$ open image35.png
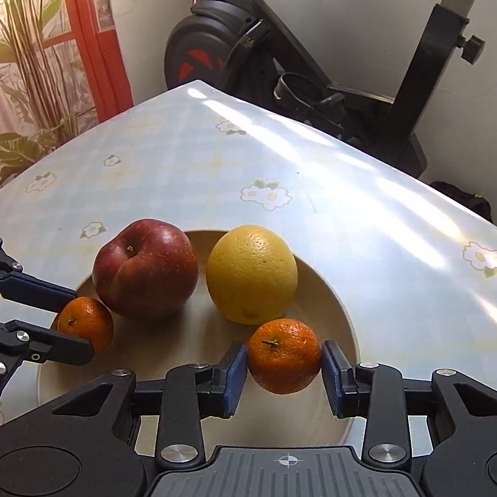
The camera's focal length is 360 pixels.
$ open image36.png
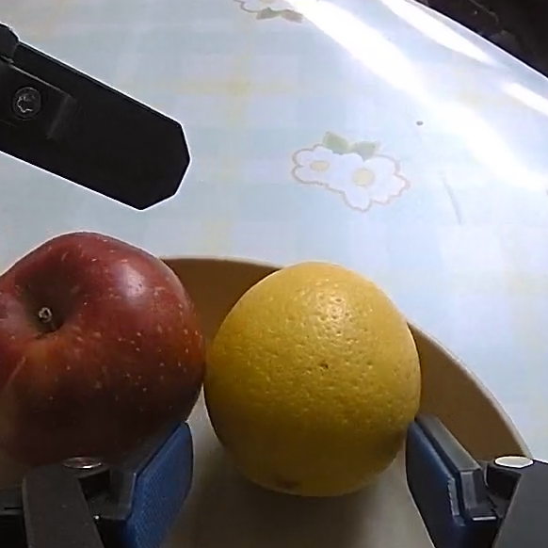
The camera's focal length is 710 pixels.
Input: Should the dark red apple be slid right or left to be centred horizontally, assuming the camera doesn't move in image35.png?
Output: right
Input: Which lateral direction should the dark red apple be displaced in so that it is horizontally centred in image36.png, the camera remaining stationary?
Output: right
